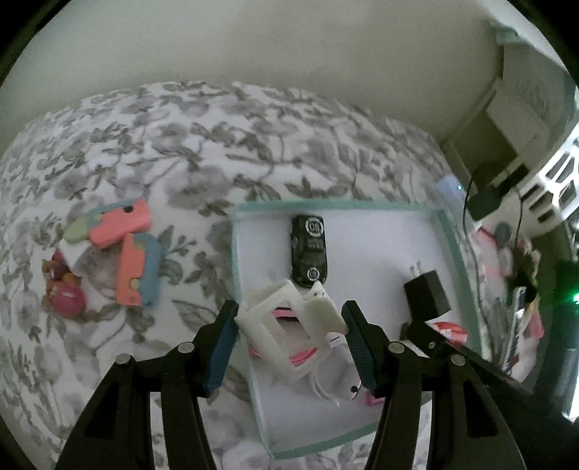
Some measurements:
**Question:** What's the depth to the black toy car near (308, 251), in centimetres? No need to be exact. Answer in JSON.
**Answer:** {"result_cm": 20}

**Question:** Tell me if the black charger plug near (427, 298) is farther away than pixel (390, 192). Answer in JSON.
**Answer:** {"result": false}

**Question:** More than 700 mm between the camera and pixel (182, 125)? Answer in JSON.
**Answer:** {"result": false}

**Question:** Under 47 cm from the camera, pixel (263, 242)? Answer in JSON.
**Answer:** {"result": true}

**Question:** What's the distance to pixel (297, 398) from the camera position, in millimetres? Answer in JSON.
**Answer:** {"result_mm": 167}

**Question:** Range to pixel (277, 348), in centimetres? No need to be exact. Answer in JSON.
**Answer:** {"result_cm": 10}

